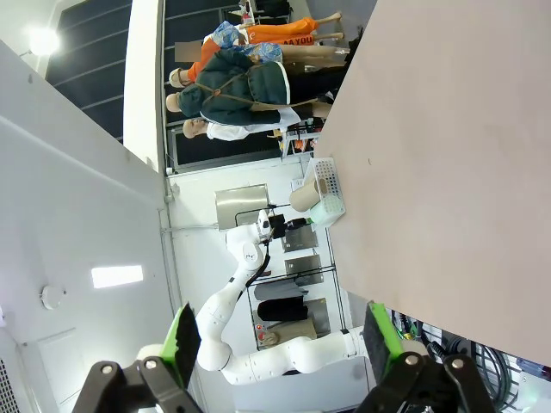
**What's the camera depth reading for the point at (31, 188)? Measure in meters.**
1.48

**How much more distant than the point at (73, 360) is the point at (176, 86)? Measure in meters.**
0.53

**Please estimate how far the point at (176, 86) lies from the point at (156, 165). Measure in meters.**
1.67

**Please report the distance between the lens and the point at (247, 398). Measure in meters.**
3.72

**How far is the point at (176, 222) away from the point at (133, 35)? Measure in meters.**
2.82

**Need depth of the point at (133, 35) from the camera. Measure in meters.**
3.64

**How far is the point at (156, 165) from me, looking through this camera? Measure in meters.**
3.59

